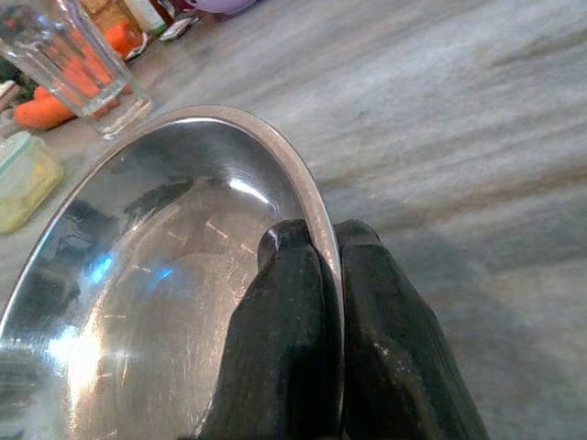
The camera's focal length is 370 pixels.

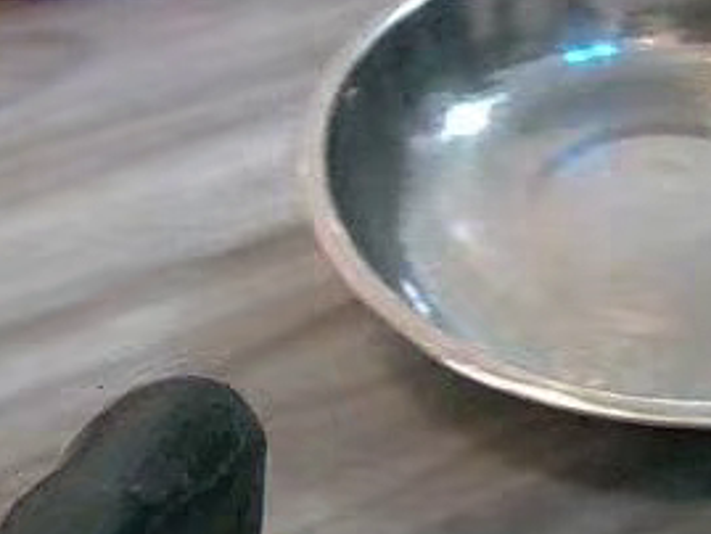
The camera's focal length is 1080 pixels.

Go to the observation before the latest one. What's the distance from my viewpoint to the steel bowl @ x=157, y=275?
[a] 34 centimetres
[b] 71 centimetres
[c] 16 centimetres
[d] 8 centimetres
[c]

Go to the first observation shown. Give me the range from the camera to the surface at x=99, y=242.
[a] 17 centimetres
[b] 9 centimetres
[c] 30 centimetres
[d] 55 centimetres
[a]

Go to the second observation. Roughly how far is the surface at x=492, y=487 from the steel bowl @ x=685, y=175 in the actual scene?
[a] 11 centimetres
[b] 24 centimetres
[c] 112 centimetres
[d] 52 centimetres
[a]

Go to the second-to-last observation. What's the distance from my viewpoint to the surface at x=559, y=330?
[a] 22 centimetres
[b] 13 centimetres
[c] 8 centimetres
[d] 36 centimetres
[c]

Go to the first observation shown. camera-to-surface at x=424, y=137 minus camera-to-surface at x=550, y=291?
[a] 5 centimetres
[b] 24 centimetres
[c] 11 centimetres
[a]

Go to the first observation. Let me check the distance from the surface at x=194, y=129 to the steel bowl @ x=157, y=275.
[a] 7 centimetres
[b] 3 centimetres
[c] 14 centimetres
[a]

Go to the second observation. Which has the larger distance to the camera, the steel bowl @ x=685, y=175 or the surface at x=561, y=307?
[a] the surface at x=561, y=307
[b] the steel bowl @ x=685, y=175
[b]

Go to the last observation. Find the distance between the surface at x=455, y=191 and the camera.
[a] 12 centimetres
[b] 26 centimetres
[b]

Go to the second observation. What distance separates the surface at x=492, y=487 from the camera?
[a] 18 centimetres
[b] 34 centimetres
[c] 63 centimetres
[a]

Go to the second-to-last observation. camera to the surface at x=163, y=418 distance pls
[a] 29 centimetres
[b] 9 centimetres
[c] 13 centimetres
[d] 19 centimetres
[c]

